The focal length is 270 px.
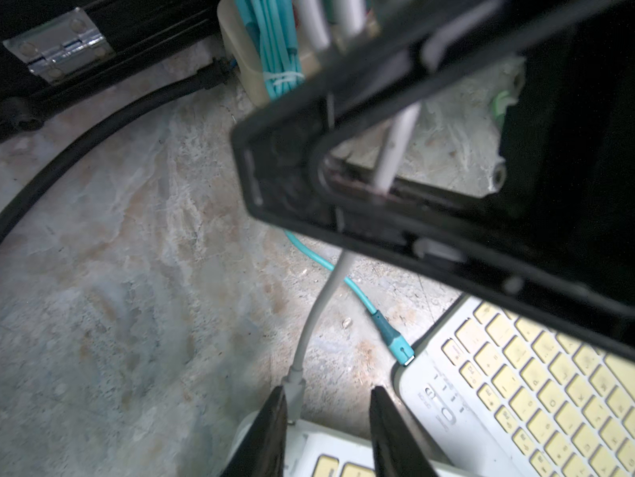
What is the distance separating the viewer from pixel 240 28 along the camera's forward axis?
13.8 cm

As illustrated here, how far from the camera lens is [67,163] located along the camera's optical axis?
0.484 ft

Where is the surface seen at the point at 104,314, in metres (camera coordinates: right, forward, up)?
(-0.111, 0.144, -0.037)

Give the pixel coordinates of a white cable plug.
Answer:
(295, 392)

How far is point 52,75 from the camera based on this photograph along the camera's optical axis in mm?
128

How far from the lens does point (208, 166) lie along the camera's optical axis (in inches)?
6.26

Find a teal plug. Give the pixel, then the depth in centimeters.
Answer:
[395,347], 15.2 centimeters

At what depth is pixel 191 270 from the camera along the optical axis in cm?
15.1

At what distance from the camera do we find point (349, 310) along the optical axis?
15.8 cm

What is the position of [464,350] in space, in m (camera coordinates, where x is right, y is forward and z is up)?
(0.091, 0.159, -0.064)

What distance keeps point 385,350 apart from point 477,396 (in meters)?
0.062

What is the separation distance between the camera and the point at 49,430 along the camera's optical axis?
136 millimetres

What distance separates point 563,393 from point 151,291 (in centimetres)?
25.6

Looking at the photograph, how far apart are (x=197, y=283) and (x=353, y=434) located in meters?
0.119

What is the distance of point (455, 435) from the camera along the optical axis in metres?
0.153

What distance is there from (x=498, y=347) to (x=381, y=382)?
7.7cm
